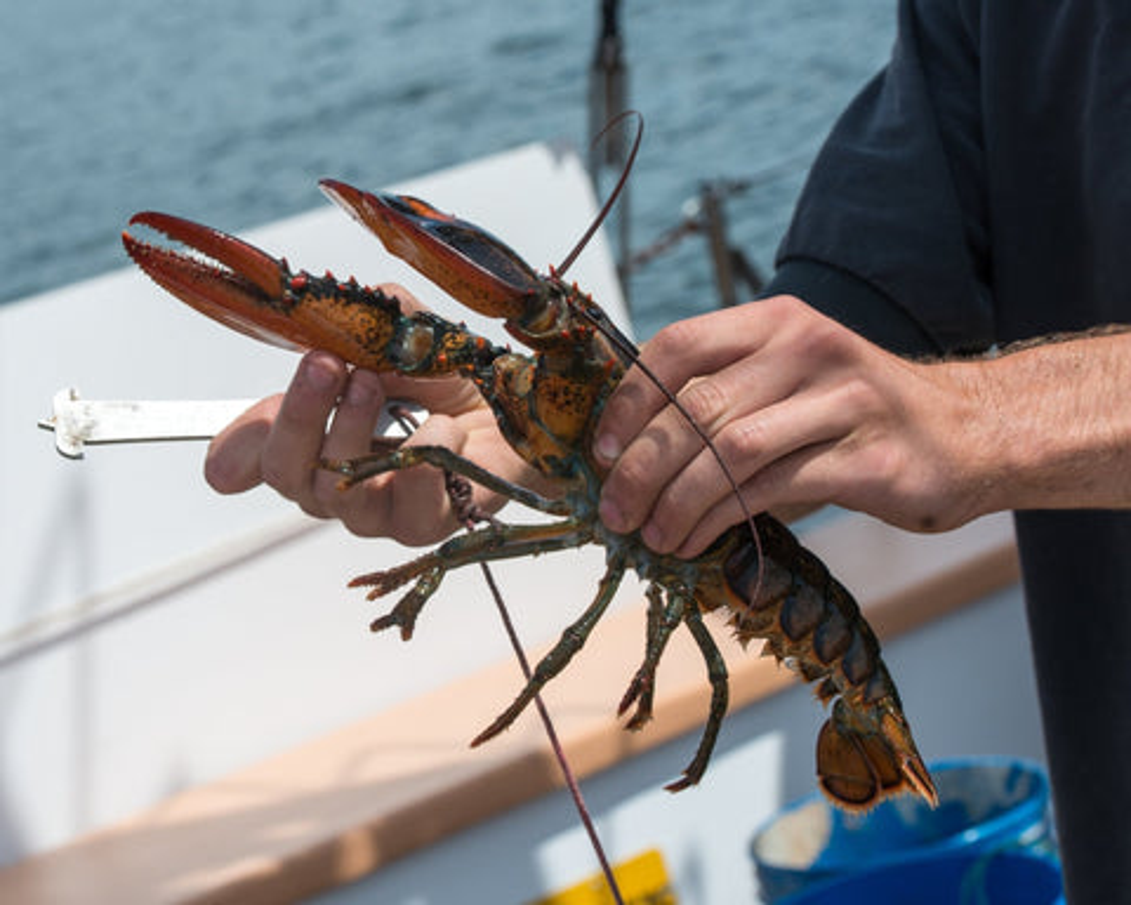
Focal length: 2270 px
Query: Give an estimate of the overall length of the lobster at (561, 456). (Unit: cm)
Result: Maybe 36.0 cm.
